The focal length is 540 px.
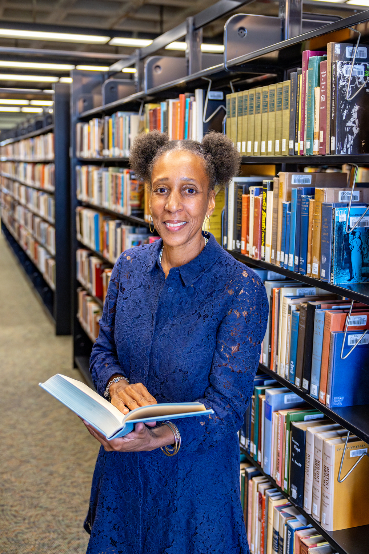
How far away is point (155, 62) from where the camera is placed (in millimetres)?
3002

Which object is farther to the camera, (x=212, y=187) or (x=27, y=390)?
(x=27, y=390)

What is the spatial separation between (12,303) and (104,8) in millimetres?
3936

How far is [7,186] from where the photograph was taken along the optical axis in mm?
12695

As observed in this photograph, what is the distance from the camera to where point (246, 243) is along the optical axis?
6.95 ft

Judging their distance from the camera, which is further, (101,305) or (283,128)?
(101,305)

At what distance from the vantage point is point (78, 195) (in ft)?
16.2

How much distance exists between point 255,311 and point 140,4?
5865 mm

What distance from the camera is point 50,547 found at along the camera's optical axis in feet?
8.29

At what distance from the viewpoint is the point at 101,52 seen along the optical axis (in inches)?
354

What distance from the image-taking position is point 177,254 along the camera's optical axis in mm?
1493

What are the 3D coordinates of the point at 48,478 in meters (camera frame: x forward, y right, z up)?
(3.10, -0.78, -1.15)

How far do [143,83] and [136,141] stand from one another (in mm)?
2183

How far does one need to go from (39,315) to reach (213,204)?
5.59 metres

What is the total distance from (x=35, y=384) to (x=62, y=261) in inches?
66.3

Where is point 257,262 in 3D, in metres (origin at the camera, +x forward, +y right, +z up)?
(2.04, 0.27, 0.05)

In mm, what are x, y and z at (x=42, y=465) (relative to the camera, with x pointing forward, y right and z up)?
(3244, -847, -1123)

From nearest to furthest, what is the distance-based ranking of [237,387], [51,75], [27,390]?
1. [237,387]
2. [27,390]
3. [51,75]

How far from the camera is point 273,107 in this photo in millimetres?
1892

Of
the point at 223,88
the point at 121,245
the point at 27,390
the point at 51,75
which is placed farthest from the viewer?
the point at 51,75

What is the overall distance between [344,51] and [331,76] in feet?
0.23

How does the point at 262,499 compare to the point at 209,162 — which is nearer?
the point at 209,162

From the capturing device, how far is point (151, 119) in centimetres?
303
